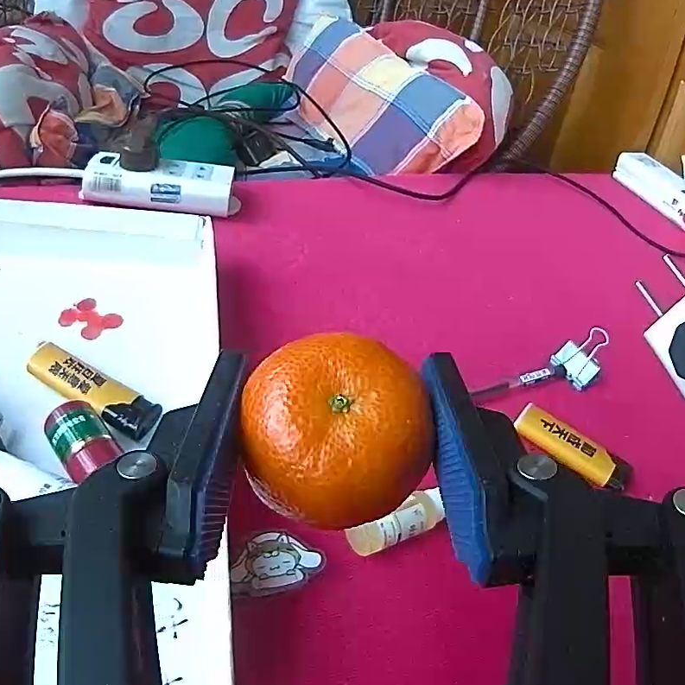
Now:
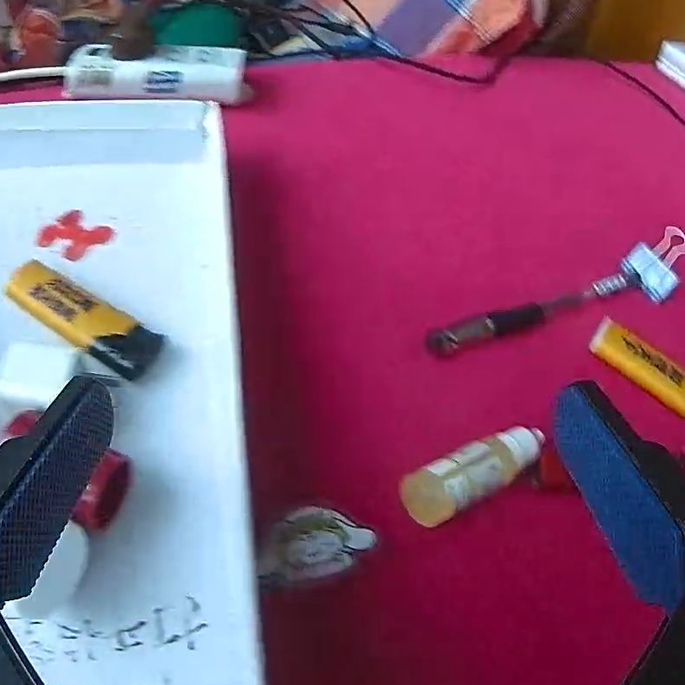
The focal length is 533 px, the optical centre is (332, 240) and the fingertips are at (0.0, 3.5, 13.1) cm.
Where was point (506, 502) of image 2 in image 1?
[428, 541]
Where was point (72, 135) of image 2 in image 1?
[87, 234]
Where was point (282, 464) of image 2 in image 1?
[252, 502]
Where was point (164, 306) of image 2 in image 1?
[160, 383]
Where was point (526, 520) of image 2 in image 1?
[444, 556]
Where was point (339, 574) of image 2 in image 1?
[293, 585]
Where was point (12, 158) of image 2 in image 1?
[34, 247]
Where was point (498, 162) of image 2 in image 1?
[449, 274]
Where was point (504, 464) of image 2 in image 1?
[426, 511]
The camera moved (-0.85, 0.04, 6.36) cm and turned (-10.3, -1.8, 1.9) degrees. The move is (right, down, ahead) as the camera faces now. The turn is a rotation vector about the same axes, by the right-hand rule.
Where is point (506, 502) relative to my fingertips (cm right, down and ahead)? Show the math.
In image 1: (428, 541)
Lens distortion: too large to triangulate
Estimated depth ≈ 18.1 cm
Right of the camera ≈ 6.8 cm
Down from the camera ≈ 10.2 cm
From the fingertips = (right, down, depth) − fingertips = (6.8, 10.2, 18.1) − (0.0, 3.5, 13.1) = (6.8, 6.7, 5.0) cm
Would the fingertips close on that exact spot? no
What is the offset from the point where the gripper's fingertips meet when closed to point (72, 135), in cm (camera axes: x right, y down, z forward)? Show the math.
In image 1: (87, 234)
Lens distortion: too large to triangulate
Estimated depth ≈ 27.9 cm
Right of the camera ≈ -15.0 cm
Down from the camera ≈ -6.1 cm
From the fingertips = (right, down, depth) − fingertips = (-15.0, -6.1, 27.9) − (0.0, 3.5, 13.1) = (-15.0, -9.6, 14.8) cm
Would the fingertips close on that exact spot? no
